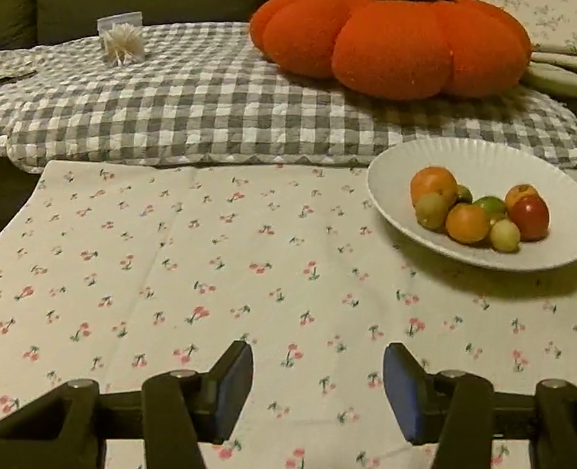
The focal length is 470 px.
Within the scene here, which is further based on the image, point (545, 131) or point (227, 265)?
point (545, 131)

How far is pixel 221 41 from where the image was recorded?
2.514 feet

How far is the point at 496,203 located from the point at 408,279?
4.64 inches

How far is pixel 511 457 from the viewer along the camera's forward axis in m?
0.221

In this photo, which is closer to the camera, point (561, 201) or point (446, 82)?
point (561, 201)

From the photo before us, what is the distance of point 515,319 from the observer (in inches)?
12.13

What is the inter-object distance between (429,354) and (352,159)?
0.245 m

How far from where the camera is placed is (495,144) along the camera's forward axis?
17.82 inches

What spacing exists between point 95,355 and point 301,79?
1.276 ft

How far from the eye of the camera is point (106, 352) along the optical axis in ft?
0.971

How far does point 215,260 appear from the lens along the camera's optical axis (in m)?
0.375

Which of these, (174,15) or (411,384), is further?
(174,15)

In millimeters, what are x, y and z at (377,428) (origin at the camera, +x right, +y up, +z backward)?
(49, -109, -245)

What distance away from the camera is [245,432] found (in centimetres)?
24.9

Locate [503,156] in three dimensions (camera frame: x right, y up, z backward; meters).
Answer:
(0.221, 0.082, -0.445)

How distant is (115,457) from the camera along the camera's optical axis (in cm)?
23.1

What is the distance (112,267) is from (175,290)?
0.214 feet

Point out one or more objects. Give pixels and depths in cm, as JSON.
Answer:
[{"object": "cherry-print cloth", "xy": [199, 273], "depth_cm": 36.3}, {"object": "checked blanket", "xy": [212, 103], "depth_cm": 50.5}, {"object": "pumpkin-shaped cushion", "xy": [388, 40], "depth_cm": 44.7}]
